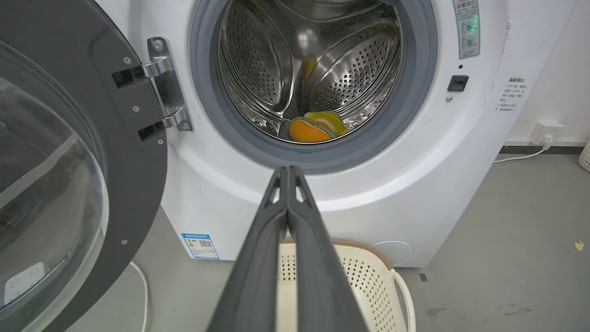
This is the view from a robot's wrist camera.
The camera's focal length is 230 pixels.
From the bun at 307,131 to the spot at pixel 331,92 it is 0.21 metres.
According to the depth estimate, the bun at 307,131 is 0.58 metres from the camera.
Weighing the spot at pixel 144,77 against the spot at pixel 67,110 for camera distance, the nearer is the spot at pixel 67,110.
